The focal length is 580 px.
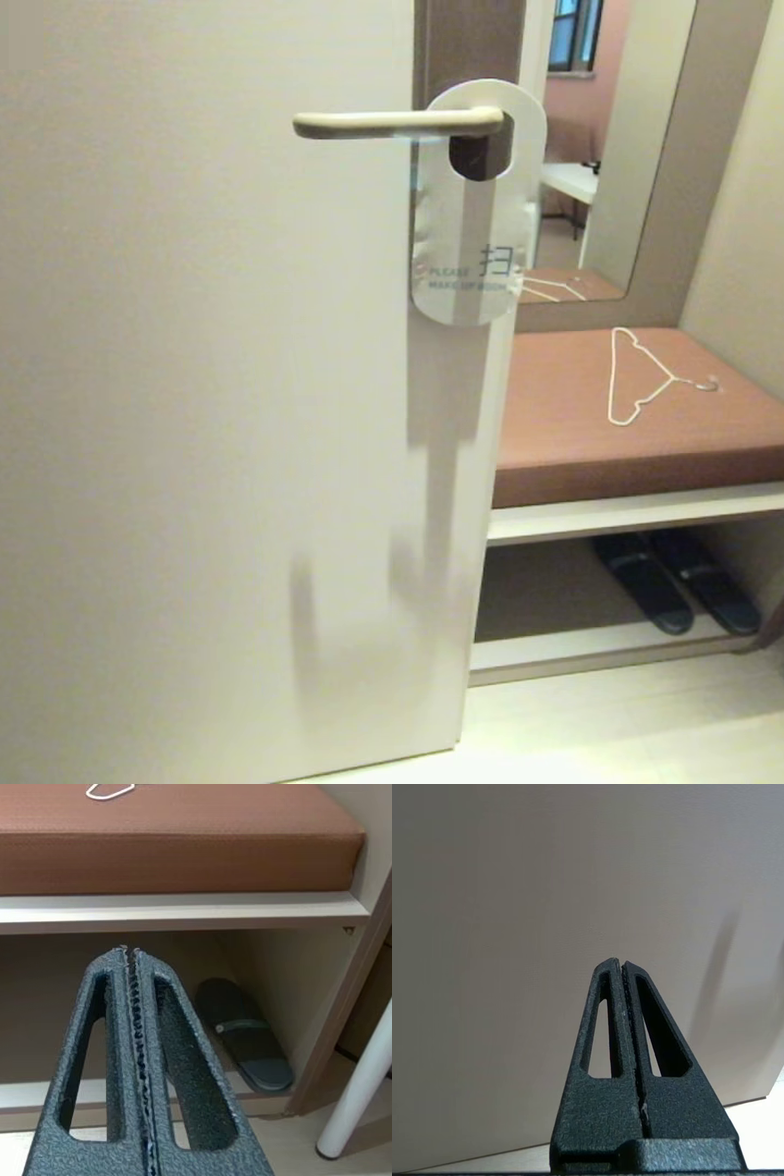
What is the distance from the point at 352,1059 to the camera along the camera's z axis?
1.19 m

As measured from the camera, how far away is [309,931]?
3.110 ft

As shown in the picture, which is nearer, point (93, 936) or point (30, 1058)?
point (30, 1058)

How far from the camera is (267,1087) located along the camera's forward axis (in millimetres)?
990

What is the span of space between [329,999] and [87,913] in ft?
1.31

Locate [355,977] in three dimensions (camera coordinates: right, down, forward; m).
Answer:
(0.215, -0.004, 0.875)

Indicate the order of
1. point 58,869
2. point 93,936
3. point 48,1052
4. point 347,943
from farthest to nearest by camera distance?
point 93,936
point 48,1052
point 347,943
point 58,869

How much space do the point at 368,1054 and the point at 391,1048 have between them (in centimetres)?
3.3

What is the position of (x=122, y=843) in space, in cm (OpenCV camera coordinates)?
(-9.2, -16.7, 70.8)

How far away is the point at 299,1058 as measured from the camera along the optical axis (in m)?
0.99

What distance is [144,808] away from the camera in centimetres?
75.0

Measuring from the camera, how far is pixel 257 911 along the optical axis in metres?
0.78

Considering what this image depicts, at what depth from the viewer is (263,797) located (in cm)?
82.8

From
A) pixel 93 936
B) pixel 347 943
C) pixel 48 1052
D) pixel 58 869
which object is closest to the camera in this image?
pixel 58 869

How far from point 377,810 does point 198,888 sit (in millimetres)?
241

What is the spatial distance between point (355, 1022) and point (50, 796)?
0.71 metres

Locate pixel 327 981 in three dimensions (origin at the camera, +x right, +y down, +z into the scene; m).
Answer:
(0.186, 0.003, 0.914)

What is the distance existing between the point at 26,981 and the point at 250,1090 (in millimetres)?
471

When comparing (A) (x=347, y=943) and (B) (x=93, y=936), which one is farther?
(B) (x=93, y=936)

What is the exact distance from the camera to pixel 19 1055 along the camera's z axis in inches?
38.08

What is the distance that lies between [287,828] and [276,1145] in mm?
525

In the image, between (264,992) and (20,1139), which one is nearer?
(20,1139)

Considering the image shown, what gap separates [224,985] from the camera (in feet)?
3.75
